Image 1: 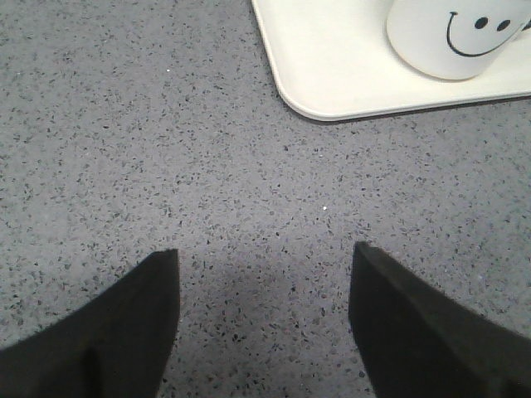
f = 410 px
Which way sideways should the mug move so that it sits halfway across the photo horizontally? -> left
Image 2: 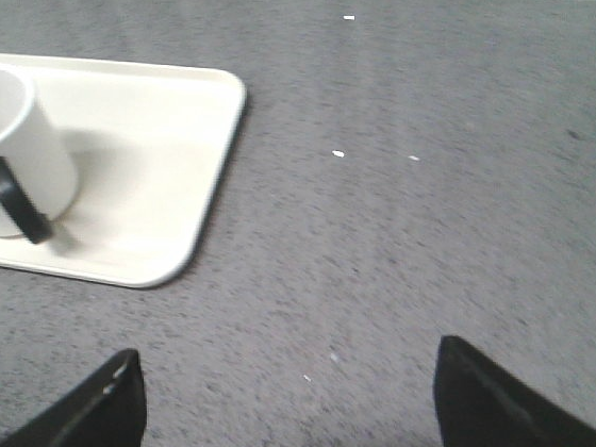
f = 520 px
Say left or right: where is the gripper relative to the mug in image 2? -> right
